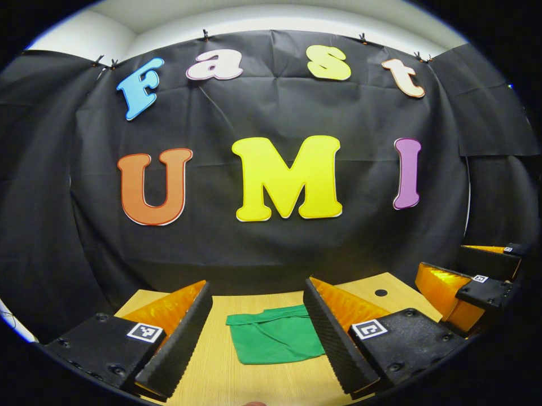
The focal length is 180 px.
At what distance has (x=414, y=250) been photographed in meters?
0.498

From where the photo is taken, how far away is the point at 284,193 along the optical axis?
427 millimetres

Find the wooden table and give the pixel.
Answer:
[224, 383]

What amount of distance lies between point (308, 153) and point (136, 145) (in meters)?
0.435

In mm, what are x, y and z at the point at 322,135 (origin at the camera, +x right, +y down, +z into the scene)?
(125, -189, 401)

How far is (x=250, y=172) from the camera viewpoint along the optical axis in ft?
1.344

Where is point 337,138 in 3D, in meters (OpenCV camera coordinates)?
(0.170, -0.186, 0.409)

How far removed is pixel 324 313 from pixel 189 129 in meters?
0.445

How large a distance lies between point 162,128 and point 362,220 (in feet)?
2.005

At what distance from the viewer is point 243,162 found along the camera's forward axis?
1.322ft

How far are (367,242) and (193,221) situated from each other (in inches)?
19.81

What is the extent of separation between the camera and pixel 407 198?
0.469m

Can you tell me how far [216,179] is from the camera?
40.8 cm

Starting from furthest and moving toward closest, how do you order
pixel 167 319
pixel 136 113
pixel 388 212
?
pixel 388 212 > pixel 136 113 > pixel 167 319

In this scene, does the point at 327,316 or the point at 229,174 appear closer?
the point at 327,316

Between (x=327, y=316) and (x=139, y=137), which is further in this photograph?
(x=139, y=137)

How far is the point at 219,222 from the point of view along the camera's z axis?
0.424 m

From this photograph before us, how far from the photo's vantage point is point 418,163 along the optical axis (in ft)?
1.486
